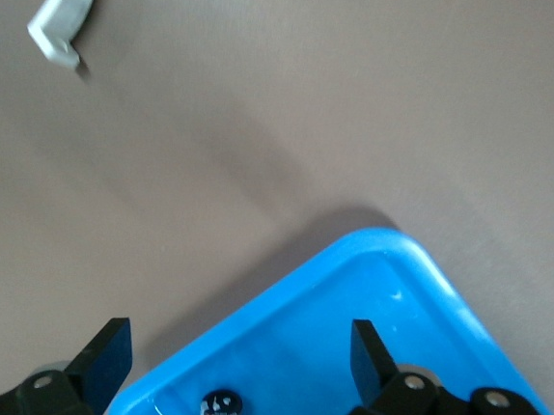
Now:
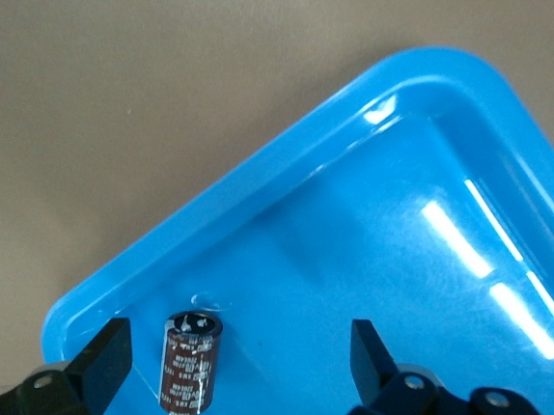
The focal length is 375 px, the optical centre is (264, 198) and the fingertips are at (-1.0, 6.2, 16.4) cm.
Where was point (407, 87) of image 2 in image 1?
[363, 251]
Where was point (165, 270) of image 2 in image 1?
[200, 366]
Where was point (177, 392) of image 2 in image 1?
out of view
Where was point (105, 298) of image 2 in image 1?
[154, 391]
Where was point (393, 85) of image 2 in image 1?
[353, 251]
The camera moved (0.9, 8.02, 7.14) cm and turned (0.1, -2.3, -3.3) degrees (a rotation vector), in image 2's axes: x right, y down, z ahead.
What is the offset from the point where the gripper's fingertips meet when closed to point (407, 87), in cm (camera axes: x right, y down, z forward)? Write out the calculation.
Same point in image 1: (363, 251)
Lens distortion: small
Corrected for the turn = (363, 251) rotated by (-0.1, 2.3, 3.3) degrees = (376, 258)
Parallax in y = 258 − 87 = 171 px
Pixels from centre = 258 − 198 = 60 px
Depth = (focal length × move down − pixels from centre × move ahead) / parallax = (375 × 8.02 − 60 × 7.14) / 171 = (3007.5 − 428.4) / 171 = 2579.1 / 171 = 15.1 cm
Right of the camera = (x − centre x) × depth / focal length = (407 − 264) × 15.1 / 375 = 5.8 cm
Down from the camera = (y − centre y) × depth / focal length = (87 − 198) × 15.1 / 375 = -4.5 cm
Offset = (right, down, depth) − fingertips = (5.8, -4.5, 15.1) − (-1.0, 6.2, 16.4) = (6.8, -10.7, -1.3) cm
Is that point where the fingertips would close? no
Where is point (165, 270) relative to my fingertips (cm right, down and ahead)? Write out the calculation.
Same point in image 1: (200, 366)
Lens distortion: small
Corrected for the turn = (200, 366) rotated by (-0.1, 2.3, 3.3) degrees = (206, 362)
Parallax in y = 362 − 270 = 92 px
Pixels from centre = 362 − 198 = 164 px
Depth = (focal length × move down − pixels from centre × move ahead) / parallax = (375 × 8.02 − 164 × 7.14) / 92 = (3007.5 − 1170.96) / 92 = 1836.54 / 92 = 20.0 cm
Right of the camera = (x − centre x) × depth / focal length = (165 − 264) × 20.0 / 375 = -5.3 cm
Down from the camera = (y − centre y) × depth / focal length = (270 − 198) × 20.0 / 375 = 3.8 cm
Offset = (right, down, depth) − fingertips = (-5.3, 3.8, 20.0) − (-1.0, 6.2, 16.4) = (-4.3, -2.4, 3.6) cm
Is that point where the fingertips would close? no
